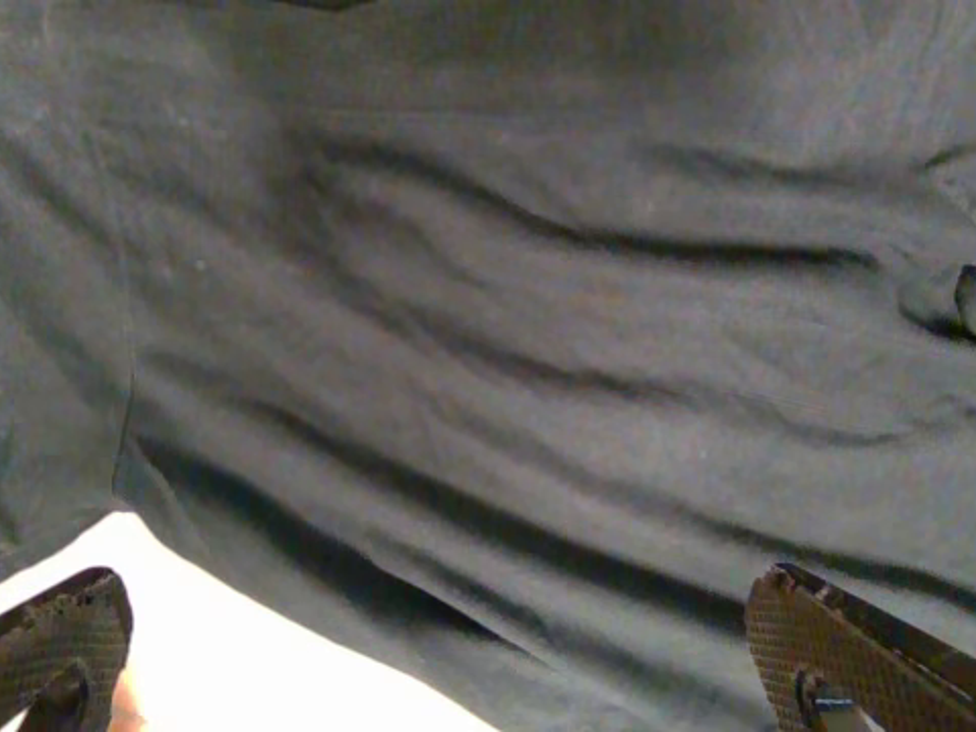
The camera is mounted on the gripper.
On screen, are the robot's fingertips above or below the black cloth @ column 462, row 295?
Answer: The robot's fingertips appear below the black cloth @ column 462, row 295 in the picture.
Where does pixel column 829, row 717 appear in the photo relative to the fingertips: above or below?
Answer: In the photo, pixel column 829, row 717 is below the fingertips.
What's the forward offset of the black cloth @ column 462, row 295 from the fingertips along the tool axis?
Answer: Around 15.1 centimeters forward.
